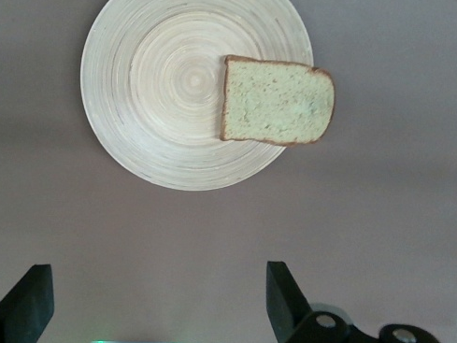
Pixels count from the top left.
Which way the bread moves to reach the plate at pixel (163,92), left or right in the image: left.
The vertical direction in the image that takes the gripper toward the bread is up.
